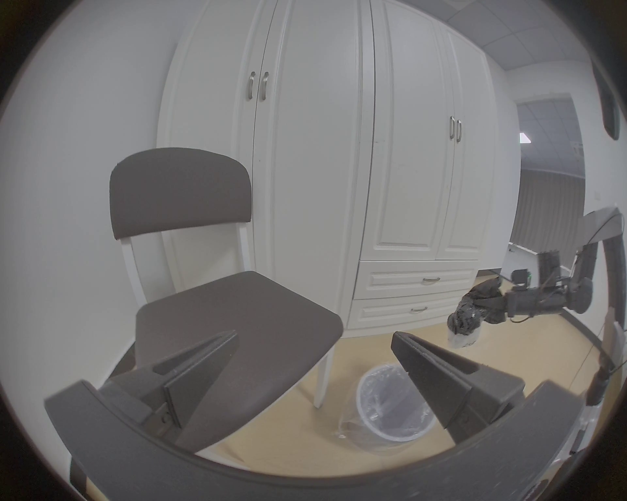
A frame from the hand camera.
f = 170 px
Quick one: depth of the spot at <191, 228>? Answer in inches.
about 21.2in
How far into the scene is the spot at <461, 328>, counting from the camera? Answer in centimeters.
about 28.4cm
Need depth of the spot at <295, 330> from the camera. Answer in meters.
about 0.303m
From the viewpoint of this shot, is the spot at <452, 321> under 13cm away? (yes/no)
no
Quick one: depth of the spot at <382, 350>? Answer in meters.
about 0.727m
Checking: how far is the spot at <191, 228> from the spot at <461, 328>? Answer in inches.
about 34.0in
